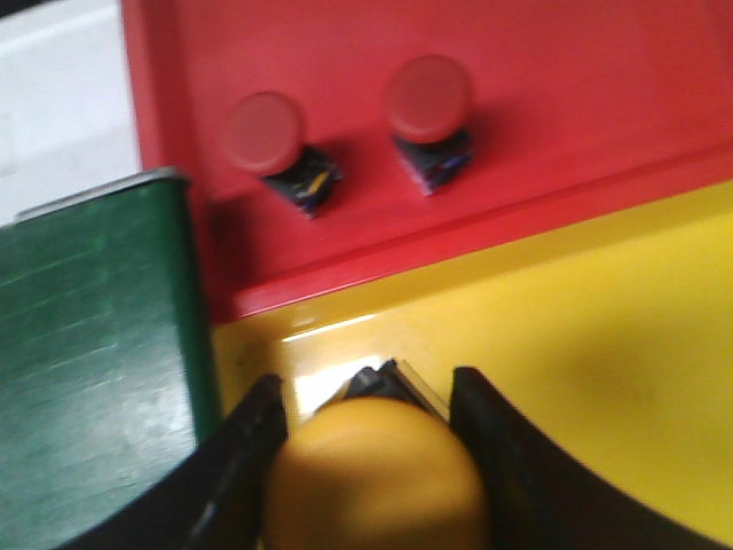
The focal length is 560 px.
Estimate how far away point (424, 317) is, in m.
0.29
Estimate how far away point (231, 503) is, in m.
0.08
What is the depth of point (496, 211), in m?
0.29
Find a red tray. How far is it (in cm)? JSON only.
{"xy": [604, 109], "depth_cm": 29.7}
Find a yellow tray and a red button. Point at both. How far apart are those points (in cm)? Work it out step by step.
Yellow tray: at (597, 321), depth ~ 28.2 cm
Red button: at (428, 92), depth ~ 23.6 cm
Gap across the image ~ 13.5 cm
Depth gap = 28.2 - 23.6 = 4.6 cm
Straight-line distance = sqrt(gap across the image**2 + depth gap**2) = sqrt(13.5**2 + 4.6**2) = 14.3 cm
